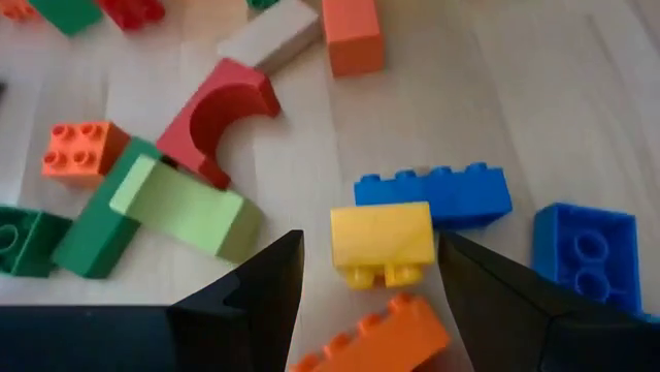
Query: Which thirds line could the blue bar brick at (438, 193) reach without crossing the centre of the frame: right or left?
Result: Right.
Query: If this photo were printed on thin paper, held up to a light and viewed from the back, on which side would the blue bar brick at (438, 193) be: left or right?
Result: Left.
